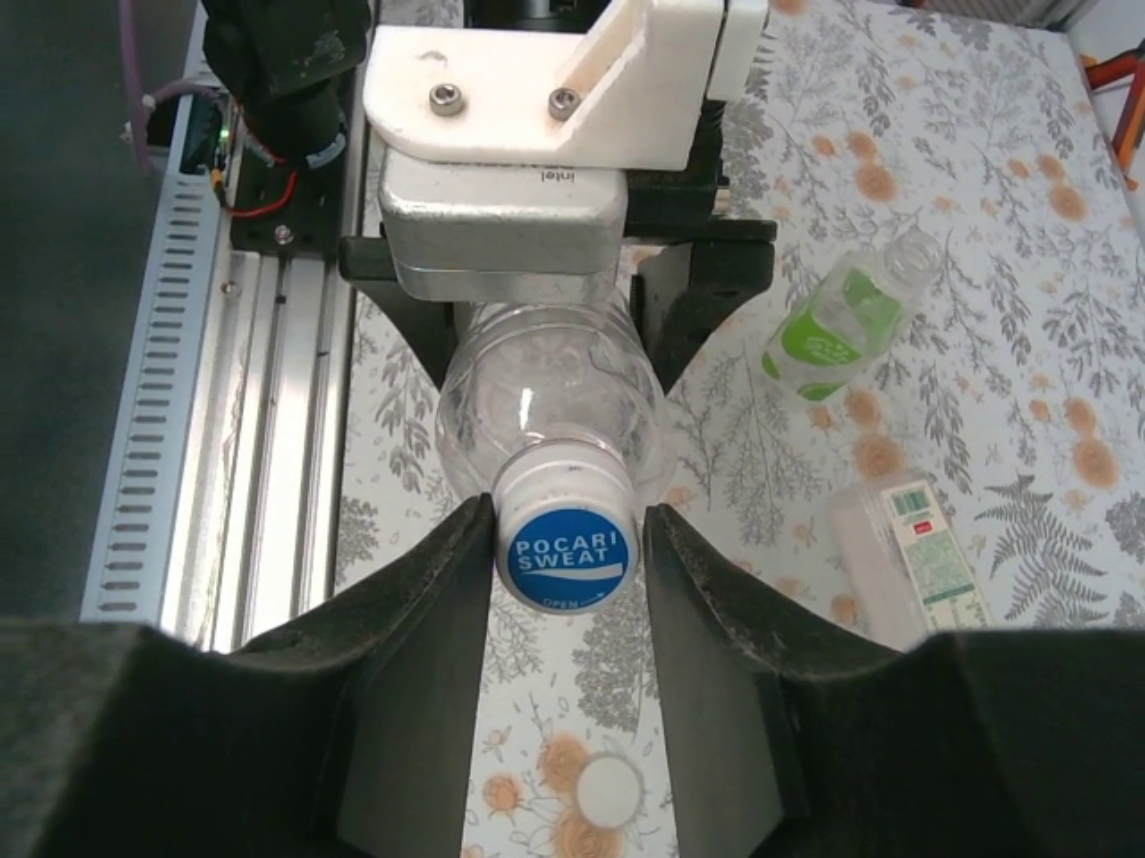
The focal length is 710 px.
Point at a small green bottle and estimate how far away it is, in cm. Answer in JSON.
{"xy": [861, 304], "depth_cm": 41.2}
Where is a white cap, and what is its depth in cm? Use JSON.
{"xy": [562, 492], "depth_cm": 13.6}
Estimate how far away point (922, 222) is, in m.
0.612
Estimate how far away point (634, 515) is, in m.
0.141
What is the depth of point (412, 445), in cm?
45.5
